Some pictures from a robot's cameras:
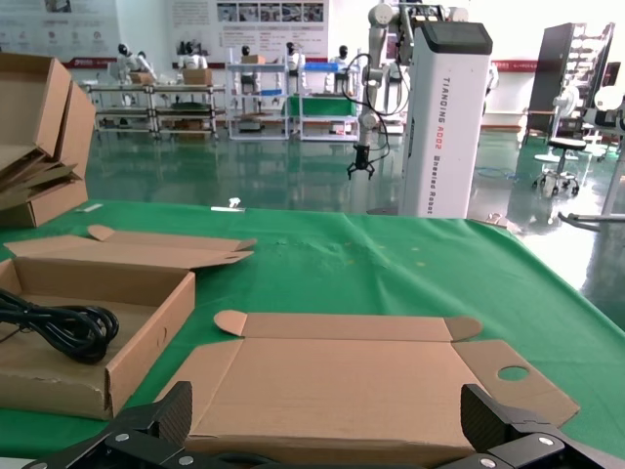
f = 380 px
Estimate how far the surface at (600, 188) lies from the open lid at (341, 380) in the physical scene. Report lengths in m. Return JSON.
{"estimate_m": 4.54}
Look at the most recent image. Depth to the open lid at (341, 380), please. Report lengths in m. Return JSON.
{"estimate_m": 0.34}
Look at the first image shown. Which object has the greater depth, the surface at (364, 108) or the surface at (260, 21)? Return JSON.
{"estimate": "surface at (260, 21)"}
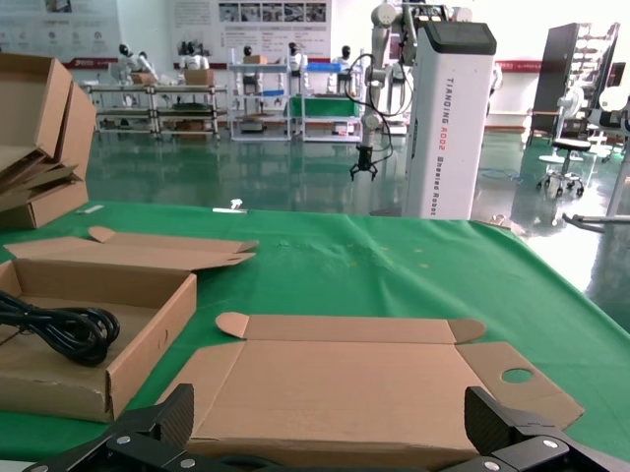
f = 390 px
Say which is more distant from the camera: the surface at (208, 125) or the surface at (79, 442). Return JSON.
{"estimate": "surface at (208, 125)"}
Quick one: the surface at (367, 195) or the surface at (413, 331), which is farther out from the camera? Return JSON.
{"estimate": "surface at (367, 195)"}
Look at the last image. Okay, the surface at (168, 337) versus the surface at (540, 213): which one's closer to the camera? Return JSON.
{"estimate": "surface at (168, 337)"}
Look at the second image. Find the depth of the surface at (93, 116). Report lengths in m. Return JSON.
{"estimate_m": 0.82}
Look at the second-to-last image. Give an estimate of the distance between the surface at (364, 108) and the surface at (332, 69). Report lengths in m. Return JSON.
{"estimate_m": 3.74}
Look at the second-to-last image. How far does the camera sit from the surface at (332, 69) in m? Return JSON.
{"estimate_m": 5.38}
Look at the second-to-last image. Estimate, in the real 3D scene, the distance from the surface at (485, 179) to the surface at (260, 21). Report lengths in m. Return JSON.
{"estimate_m": 4.05}
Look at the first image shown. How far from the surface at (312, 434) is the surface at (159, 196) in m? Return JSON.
{"estimate_m": 3.29}
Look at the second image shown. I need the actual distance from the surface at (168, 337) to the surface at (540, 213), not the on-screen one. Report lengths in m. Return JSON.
{"estimate_m": 3.45}
